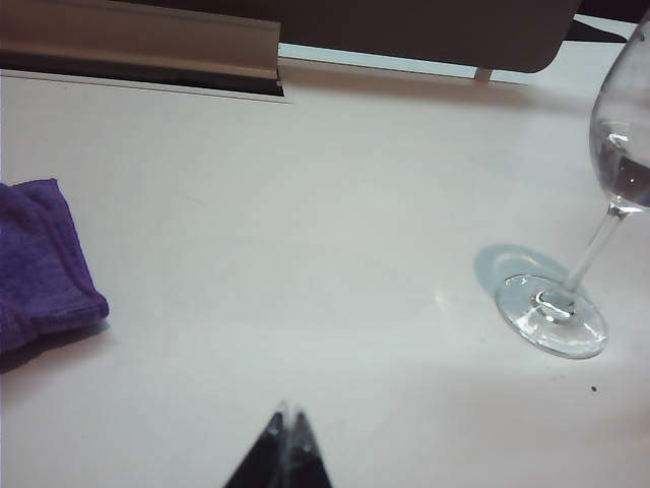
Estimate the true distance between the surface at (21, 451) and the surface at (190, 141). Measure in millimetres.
Around 288 millimetres, point to point.
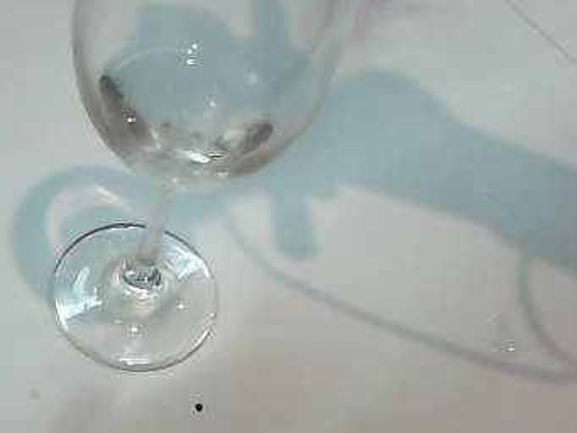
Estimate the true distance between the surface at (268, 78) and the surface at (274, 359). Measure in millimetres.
Around 174 millimetres, point to point.
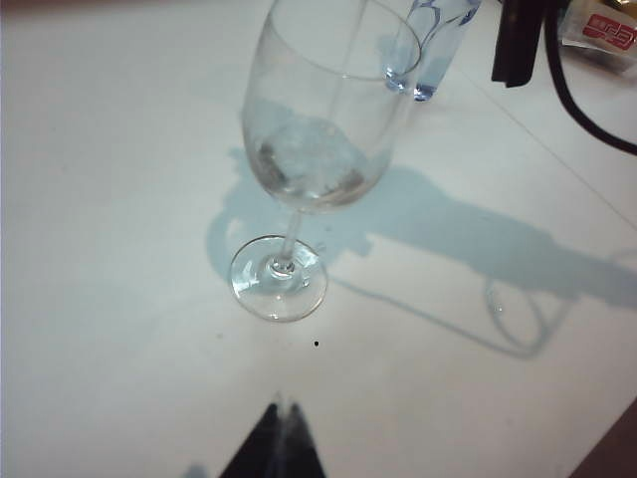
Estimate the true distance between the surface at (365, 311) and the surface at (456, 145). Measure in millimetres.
Around 237 millimetres, point to point.
